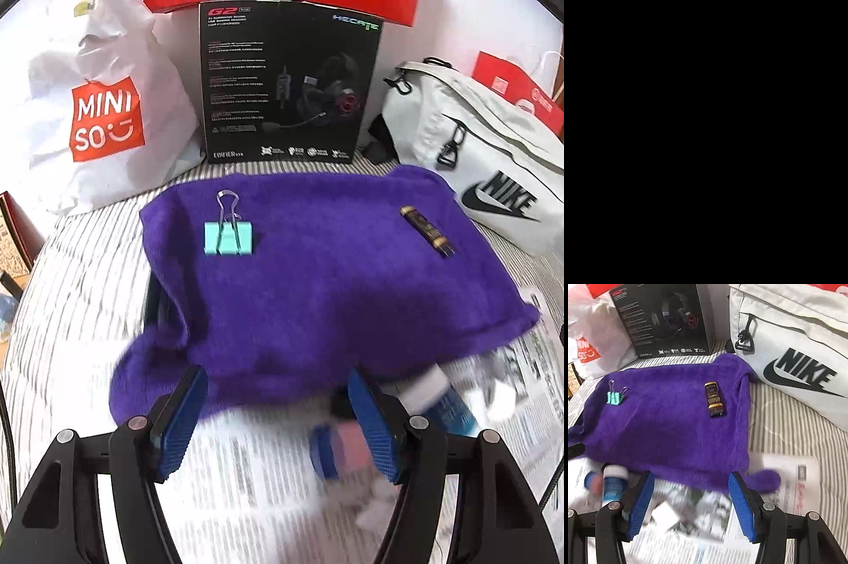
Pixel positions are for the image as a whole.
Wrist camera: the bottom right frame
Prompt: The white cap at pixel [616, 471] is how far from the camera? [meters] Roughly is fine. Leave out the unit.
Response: 0.18

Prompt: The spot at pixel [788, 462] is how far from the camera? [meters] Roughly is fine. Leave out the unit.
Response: 0.19

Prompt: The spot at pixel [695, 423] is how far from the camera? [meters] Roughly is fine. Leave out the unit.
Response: 0.25

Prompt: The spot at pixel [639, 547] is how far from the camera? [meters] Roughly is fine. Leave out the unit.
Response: 0.15

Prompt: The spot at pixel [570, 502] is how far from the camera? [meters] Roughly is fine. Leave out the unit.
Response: 0.19

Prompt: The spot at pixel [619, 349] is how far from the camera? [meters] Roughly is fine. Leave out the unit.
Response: 0.36

